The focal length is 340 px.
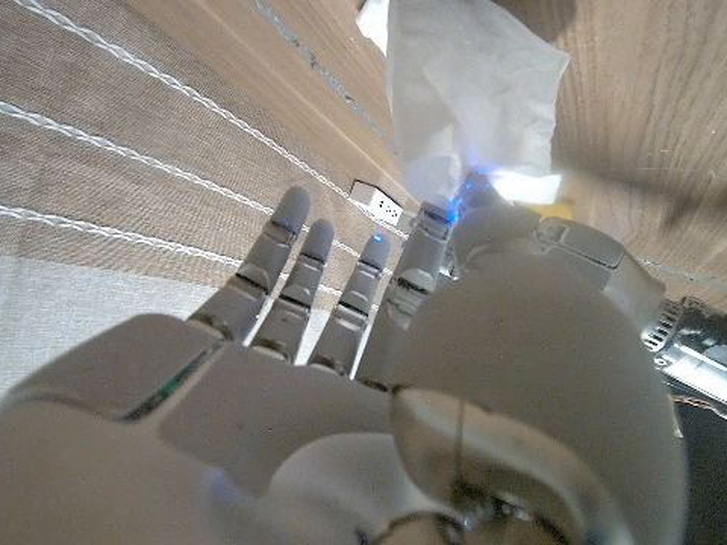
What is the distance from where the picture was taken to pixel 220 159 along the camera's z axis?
1.760 feet

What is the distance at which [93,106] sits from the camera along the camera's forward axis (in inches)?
16.03

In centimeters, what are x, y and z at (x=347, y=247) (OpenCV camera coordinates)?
(-3.9, -5.2, 78.7)

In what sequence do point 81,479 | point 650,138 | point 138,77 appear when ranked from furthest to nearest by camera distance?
point 138,77
point 650,138
point 81,479

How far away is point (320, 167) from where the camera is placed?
678 mm

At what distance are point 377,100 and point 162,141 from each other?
32.1cm

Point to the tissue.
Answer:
(473, 91)

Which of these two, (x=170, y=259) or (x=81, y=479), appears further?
(x=170, y=259)

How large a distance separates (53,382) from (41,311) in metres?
0.518

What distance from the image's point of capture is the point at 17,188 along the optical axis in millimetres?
377

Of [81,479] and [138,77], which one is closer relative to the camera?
[81,479]

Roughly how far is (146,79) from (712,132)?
55.9 cm

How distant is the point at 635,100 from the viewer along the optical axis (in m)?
0.203

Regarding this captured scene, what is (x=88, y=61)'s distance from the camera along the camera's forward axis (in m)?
0.394

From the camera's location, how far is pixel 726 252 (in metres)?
0.325

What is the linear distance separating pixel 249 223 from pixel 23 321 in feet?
1.072

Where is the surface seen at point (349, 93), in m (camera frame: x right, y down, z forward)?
(-0.016, -0.173, 0.360)

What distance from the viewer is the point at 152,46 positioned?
434 mm
